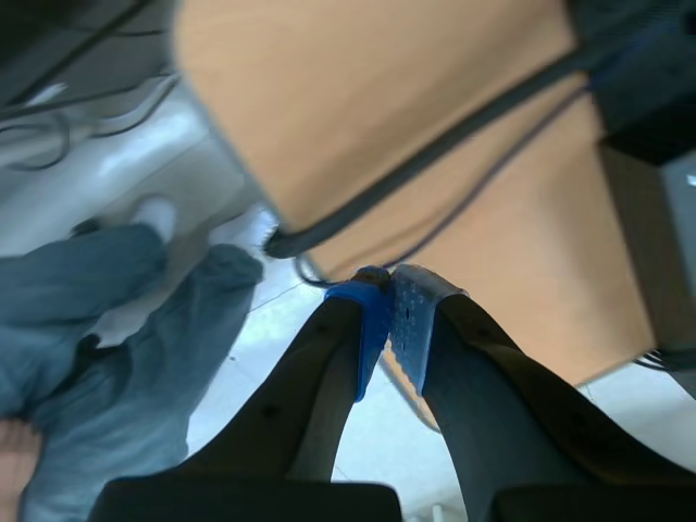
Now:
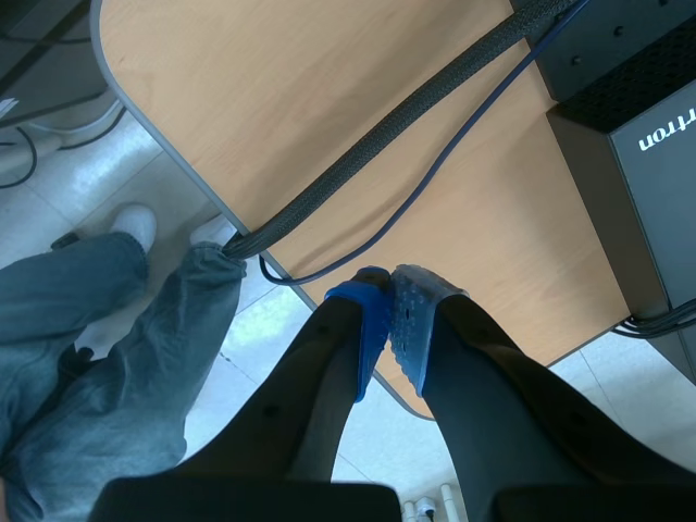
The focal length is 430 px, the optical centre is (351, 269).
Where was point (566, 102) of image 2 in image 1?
[617, 134]
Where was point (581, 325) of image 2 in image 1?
[604, 352]
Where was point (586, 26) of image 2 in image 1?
[643, 63]
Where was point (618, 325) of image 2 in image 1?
[641, 356]
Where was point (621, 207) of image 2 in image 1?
[663, 239]
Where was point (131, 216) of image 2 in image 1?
[153, 208]
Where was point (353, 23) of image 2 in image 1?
[418, 41]
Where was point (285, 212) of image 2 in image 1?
[332, 216]
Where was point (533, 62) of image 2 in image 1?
[589, 93]
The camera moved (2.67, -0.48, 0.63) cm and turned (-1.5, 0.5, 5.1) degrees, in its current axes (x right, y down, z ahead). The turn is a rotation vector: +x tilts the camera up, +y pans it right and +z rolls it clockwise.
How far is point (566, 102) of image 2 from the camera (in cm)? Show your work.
Match in image 1: (617, 134)
Lens distortion: small
Corrected for the turn = (617, 134) rotated by (1.5, -0.5, -5.1) degrees = (601, 99)
Shift in x = 601 - 566 = 35 px
Pixels from centre = 601 - 351 = 250 px
Depth = (focal length * move right - pixels from centre * move ahead) / shift = (430 * 2.67 - 250 * 0.63) / 35 = (1148.1 - 157.5) / 35 = 990.6 / 35 = 28.3 cm
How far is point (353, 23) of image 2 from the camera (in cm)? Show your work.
Match in image 1: (418, 41)
Lens distortion: small
Corrected for the turn = (418, 41) rotated by (1.5, -0.5, -5.1) degrees = (394, 22)
Shift in x = 394 - 353 = 41 px
Pixels from centre = 394 - 351 = 43 px
Depth = (focal length * move right - pixels from centre * move ahead) / shift = (430 * 2.67 - 43 * 0.63) / 41 = (1148.1 - 27.09) / 41 = 1121.01 / 41 = 27.3 cm
